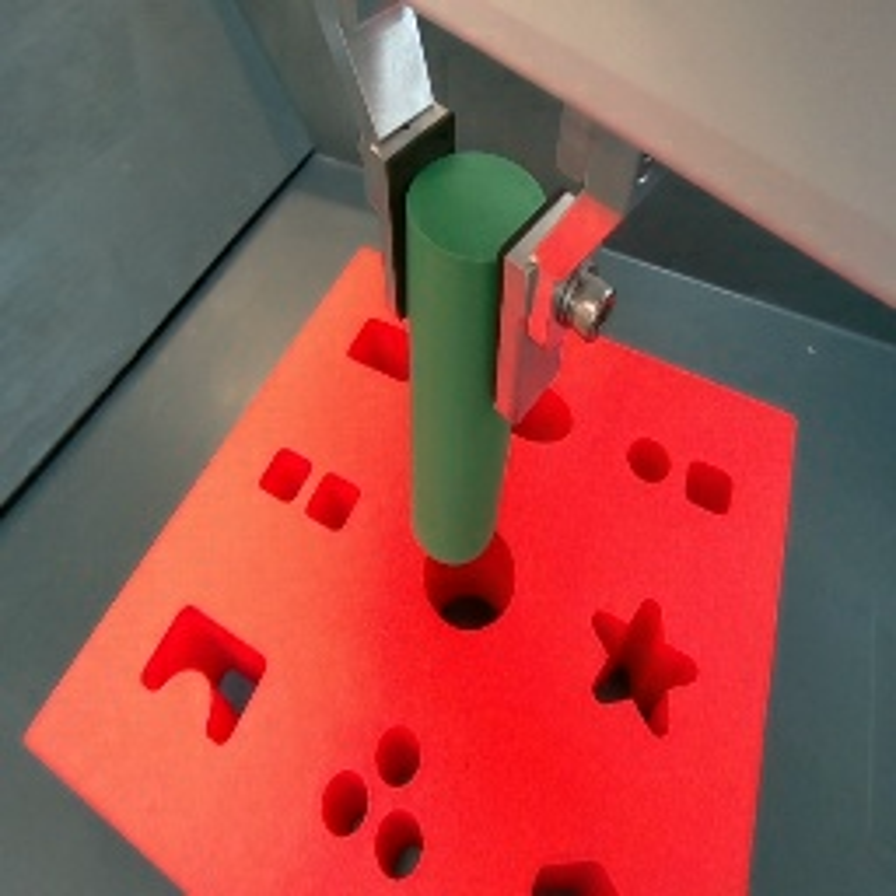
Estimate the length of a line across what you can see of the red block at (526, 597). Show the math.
True size ≈ 24.1 cm
Opposite edges: (146, 558), (776, 624)
Size in the image = sqrt((776 - 146)^2 + (624 - 558)^2) = 633 px
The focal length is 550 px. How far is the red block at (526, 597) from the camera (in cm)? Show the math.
Depth = focal length * true size / size in the image = 550 * 24.1 / 633 = 20.9 cm
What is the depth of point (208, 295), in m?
0.37
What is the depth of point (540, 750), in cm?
17.9
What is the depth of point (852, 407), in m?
0.30
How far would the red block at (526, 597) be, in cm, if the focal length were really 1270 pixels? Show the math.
Depth = focal length * true size / size in the image = 1270 * 24.1 / 633 = 48.4 cm
